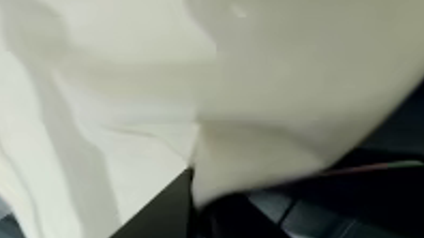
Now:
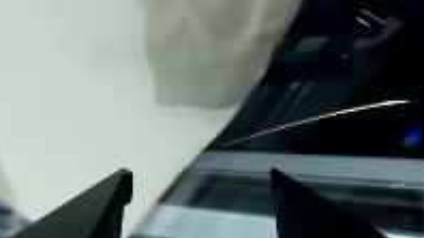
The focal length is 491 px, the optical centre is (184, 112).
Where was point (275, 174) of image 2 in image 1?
on the gripper
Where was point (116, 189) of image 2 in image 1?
on the gripper
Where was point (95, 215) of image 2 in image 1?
on the gripper
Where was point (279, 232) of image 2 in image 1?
on the gripper
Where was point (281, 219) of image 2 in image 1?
on the gripper
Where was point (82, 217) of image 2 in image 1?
on the gripper
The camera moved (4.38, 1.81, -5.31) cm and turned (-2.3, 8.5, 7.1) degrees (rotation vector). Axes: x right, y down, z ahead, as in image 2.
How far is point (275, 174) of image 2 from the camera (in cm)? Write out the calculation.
Same point in image 1: it moves with the camera, so can't triangulate
Estimated depth ≈ 16.7 cm
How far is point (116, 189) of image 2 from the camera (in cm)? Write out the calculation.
Same point in image 1: it moves with the camera, so can't triangulate
Estimated depth ≈ 13.8 cm
